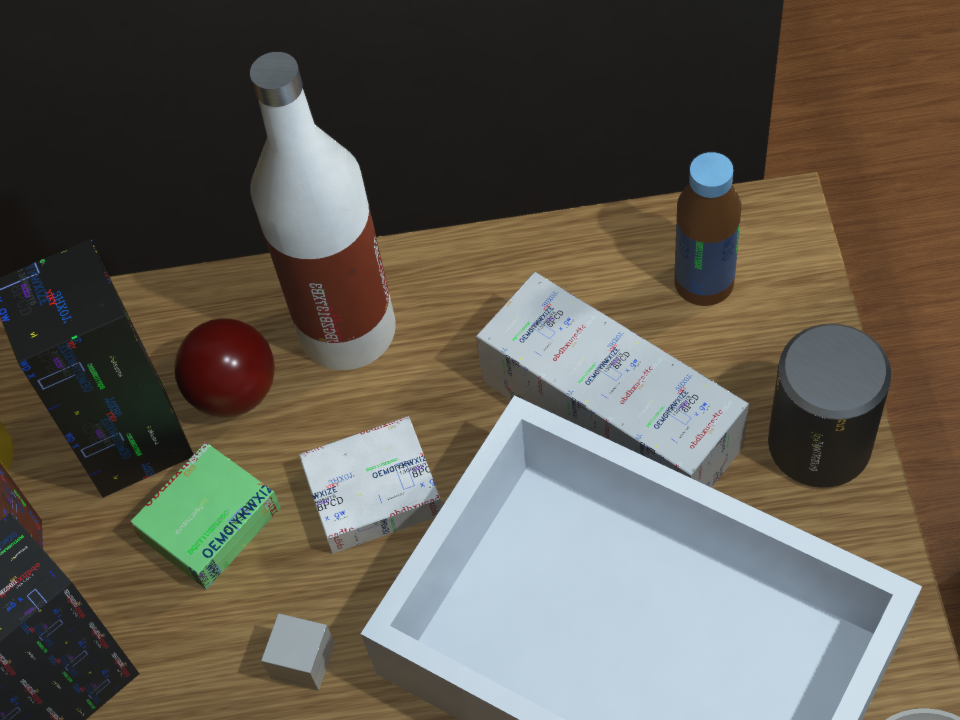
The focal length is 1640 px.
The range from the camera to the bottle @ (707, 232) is 1171 mm.
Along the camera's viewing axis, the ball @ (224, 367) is 1180 mm out.
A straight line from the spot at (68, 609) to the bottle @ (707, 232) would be 509 mm long.
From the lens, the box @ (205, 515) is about 1164 mm away.
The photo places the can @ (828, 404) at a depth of 1077 mm.
